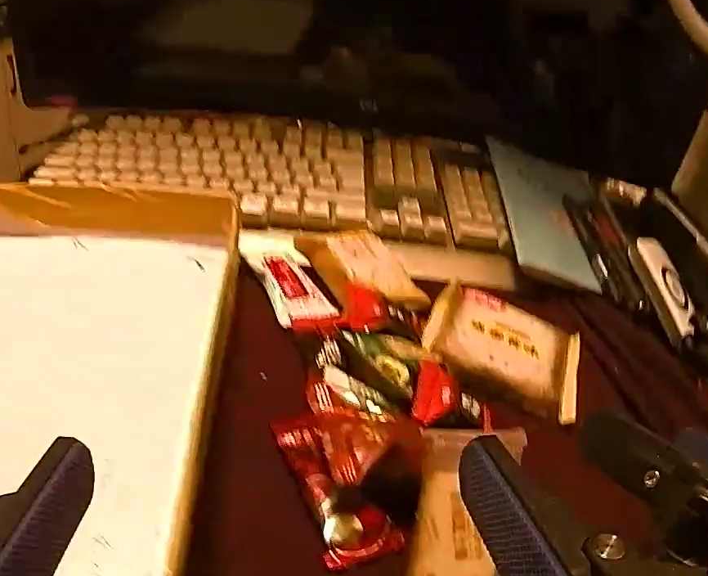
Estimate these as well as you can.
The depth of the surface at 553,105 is 429 mm.
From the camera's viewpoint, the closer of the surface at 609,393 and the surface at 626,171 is the surface at 609,393.
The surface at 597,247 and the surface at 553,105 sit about 144 mm from each other.
